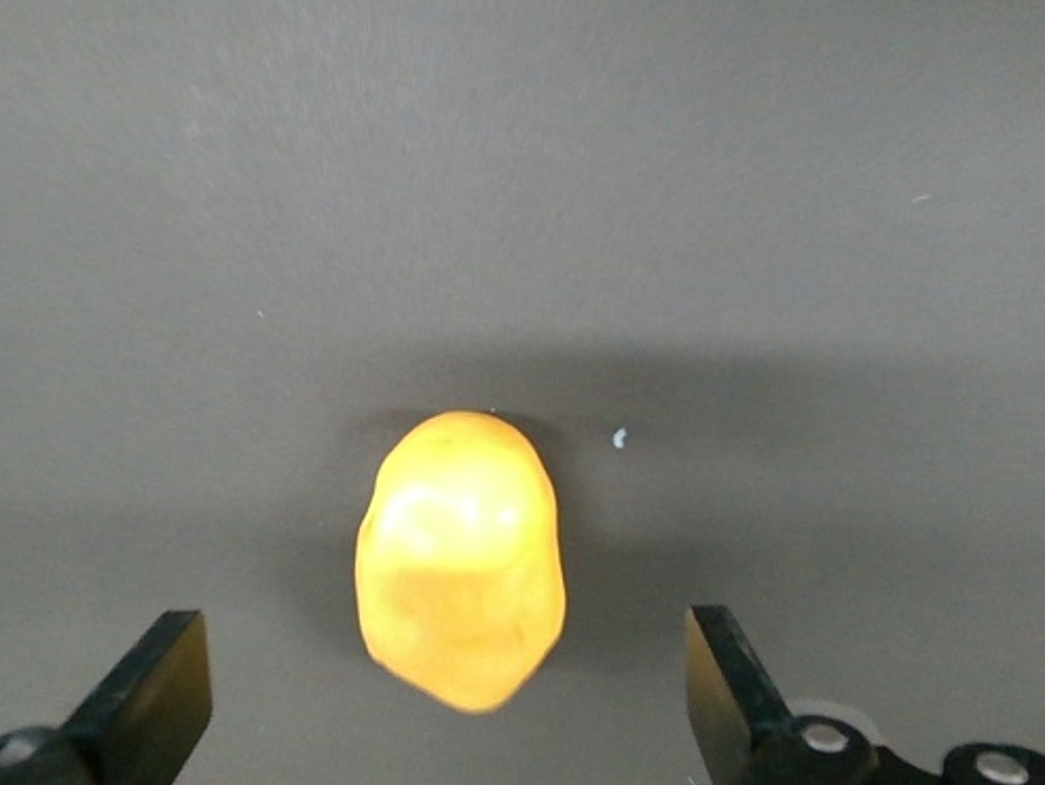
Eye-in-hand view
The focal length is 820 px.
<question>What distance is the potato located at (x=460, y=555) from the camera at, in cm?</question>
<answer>22.9 cm</answer>
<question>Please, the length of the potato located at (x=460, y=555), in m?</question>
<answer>0.088 m</answer>
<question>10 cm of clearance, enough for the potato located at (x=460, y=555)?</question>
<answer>yes</answer>
